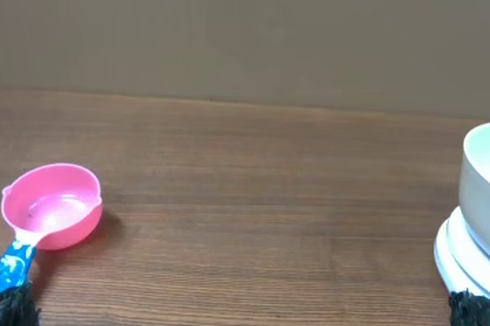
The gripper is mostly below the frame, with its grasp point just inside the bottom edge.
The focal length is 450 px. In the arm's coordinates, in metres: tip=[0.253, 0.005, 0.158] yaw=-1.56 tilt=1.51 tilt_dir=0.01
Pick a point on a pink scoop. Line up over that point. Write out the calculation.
Pink scoop: at (51, 203)
Going straight down, the gripper lands: below the image
Offset right in the image ≈ -0.161 m
Offset up in the image ≈ 0.236 m
Image right, in the arm's axes = (cos(yaw), sin(yaw)) = (cos(-1.56), sin(-1.56)) = (0.011, -1.000)
Image up, in the arm's axes = (-sin(yaw), cos(yaw)) = (1.000, 0.011)
Move = offset right × image right + offset up × image up = -0.161 × (0.011, -1.000) + 0.236 × (1.000, 0.011) = (0.234, 0.164) m
Goal = tip + move = (0.253, 0.005) + (0.234, 0.164) = (0.487, 0.169) m
Length of the move = √(0.234² + 0.164²) = 0.286 m
Lined up before the move (within 0.02 m)? 0.286 ≥ 0.02, so no
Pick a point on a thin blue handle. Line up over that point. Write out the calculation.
Thin blue handle: at (8, 277)
Going straight down, the gripper lands: below the image
Offset right in the image ≈ -0.152 m
Offset up in the image ≈ 0.145 m
Image right, in the arm's axes = (cos(yaw), sin(yaw)) = (cos(-1.56), sin(-1.56)) = (0.011, -1.000)
Image up, in the arm's axes = (-sin(yaw), cos(yaw)) = (1.000, 0.011)
Move = offset right × image right + offset up × image up = -0.152 × (0.011, -1.000) + 0.145 × (1.000, 0.011) = (0.143, 0.154) m
Goal = tip + move = (0.253, 0.005) + (0.143, 0.154) = (0.396, 0.159) m
Length of the move = √(0.143² + 0.154²) = 0.210 m
Lined up before the move (within 0.02 m)? 0.210 ≥ 0.02, so no
